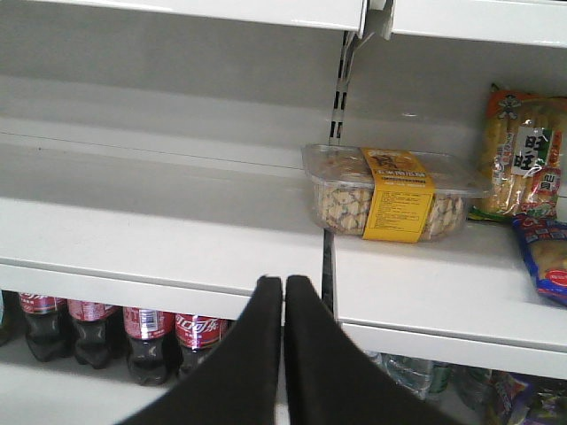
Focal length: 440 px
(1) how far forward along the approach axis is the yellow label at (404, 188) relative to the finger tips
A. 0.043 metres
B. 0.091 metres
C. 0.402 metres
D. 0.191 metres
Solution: C
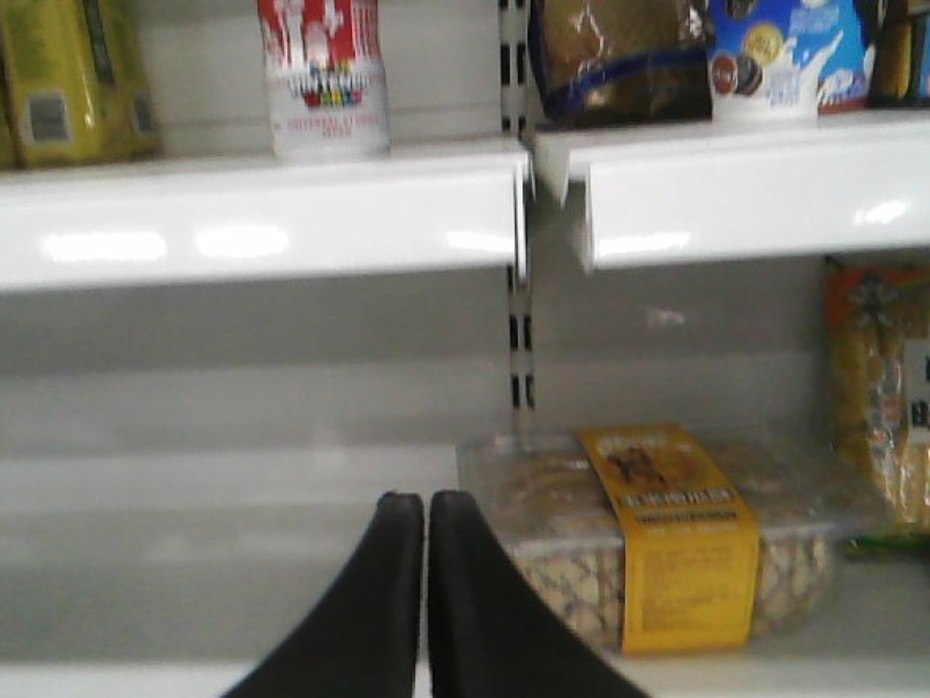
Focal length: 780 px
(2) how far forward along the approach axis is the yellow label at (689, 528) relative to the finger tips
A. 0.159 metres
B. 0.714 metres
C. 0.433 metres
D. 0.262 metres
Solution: D
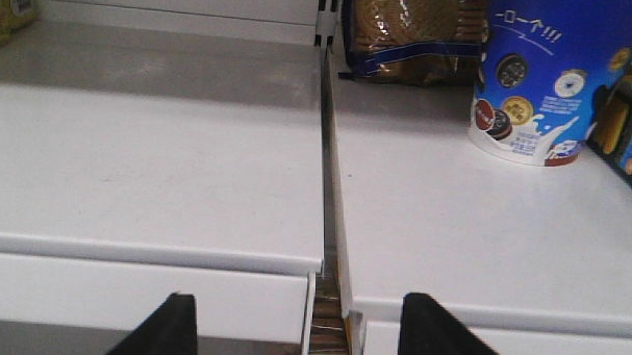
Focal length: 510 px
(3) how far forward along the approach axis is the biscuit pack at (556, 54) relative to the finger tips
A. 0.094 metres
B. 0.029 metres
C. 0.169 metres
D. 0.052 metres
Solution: C
